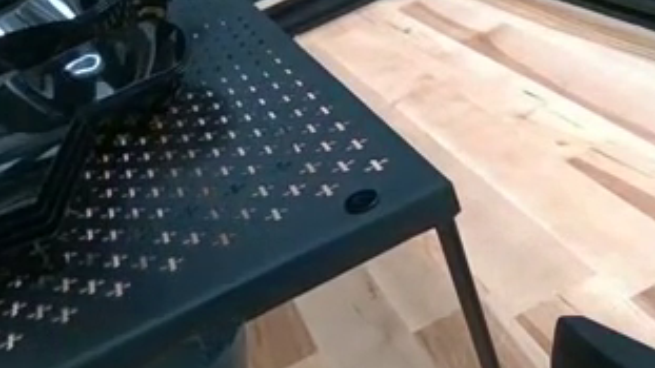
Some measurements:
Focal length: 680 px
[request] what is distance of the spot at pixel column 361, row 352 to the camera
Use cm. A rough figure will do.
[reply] 32
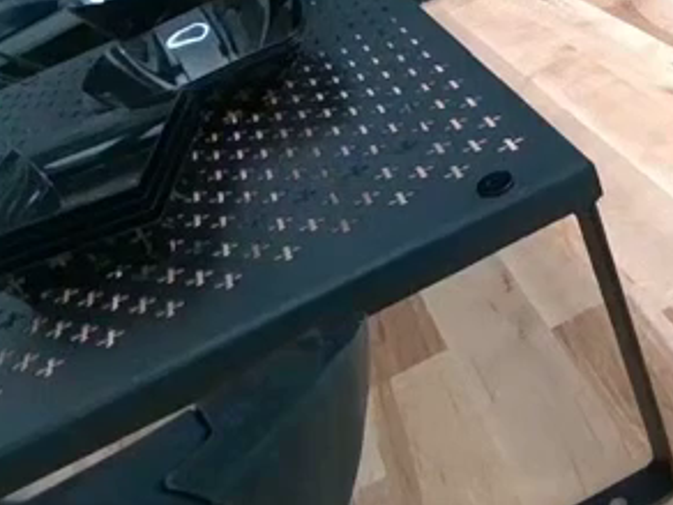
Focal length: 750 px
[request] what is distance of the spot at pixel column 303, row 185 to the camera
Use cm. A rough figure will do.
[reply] 22
